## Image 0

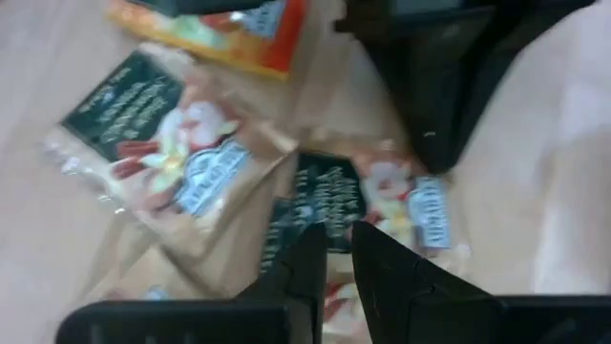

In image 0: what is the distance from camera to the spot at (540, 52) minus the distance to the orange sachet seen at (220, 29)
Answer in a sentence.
My estimate is 2.9 cm.
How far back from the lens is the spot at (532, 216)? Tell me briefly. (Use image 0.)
Approximately 14.5 cm.
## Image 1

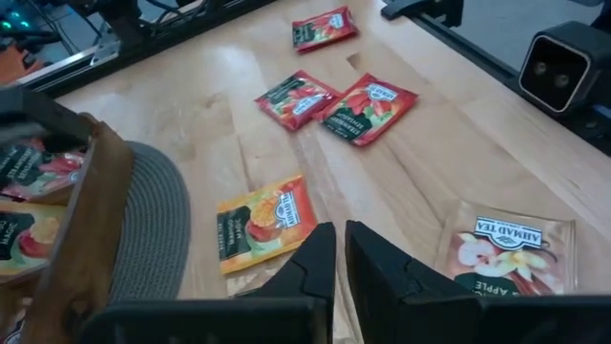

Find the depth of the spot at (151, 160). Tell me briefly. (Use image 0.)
Somewhere near 12.0 cm.
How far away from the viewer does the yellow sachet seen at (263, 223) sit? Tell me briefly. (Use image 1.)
22.8 cm or so.
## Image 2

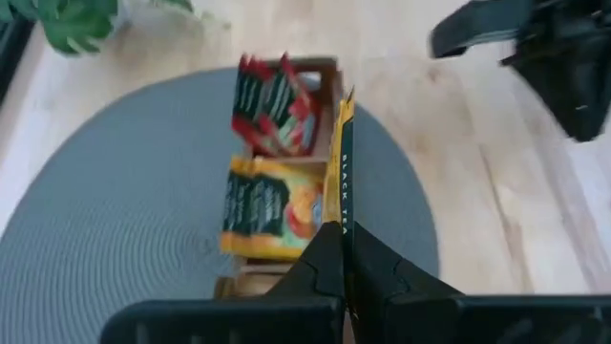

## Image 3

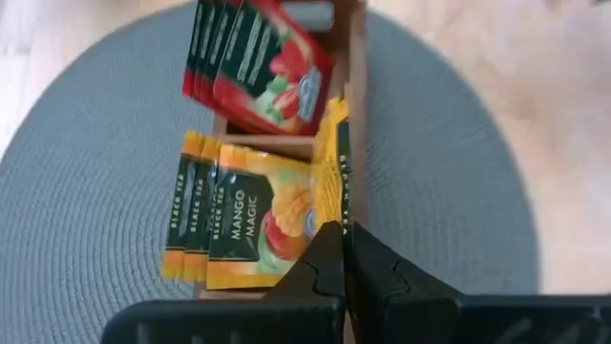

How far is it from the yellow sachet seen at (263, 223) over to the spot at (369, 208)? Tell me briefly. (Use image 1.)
Approximately 7.7 cm.
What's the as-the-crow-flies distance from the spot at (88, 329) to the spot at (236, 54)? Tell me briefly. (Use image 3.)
Around 19.9 cm.
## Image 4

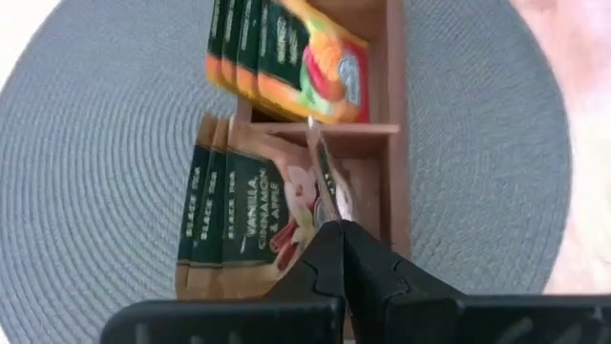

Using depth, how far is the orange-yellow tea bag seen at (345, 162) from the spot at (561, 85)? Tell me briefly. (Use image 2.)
approx 19.1 cm
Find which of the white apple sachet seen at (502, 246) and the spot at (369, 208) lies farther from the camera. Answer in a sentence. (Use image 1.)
The spot at (369, 208) is more distant.
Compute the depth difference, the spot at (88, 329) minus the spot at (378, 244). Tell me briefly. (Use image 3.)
About 11.5 cm.
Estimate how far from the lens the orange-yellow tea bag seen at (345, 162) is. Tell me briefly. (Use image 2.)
Roughly 10.4 cm.
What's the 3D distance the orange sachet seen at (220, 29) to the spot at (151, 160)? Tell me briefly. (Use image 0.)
Somewhere around 6.1 cm.
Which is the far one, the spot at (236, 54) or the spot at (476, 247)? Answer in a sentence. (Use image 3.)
The spot at (476, 247) is the farther one.
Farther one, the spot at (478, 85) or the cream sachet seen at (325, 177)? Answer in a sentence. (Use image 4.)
I'd go with the spot at (478, 85).
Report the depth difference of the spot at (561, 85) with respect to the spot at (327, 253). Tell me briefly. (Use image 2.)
12.3 cm, approximately.
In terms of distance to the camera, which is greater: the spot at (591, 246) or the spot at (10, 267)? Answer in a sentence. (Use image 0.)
The spot at (591, 246) is the farther one.
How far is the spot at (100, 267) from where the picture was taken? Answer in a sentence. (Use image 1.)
I'd say 23.1 cm.
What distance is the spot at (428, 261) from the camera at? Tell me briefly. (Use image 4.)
Somewhere near 16.2 cm.
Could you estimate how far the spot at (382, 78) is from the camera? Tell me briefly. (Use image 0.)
Around 13.9 cm.
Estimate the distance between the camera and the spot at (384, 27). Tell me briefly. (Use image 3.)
About 21.6 cm.
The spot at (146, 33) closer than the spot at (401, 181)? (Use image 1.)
no
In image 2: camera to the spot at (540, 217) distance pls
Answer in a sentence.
Its depth is about 24.4 cm.
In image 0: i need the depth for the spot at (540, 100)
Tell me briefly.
Somewhere near 15.4 cm.
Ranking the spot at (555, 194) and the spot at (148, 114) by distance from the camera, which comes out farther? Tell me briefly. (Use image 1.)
Looks like the spot at (148, 114).
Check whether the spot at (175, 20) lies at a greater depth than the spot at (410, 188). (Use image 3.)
yes
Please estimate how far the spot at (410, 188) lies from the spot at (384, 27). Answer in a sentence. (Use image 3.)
They're about 11.5 cm apart.
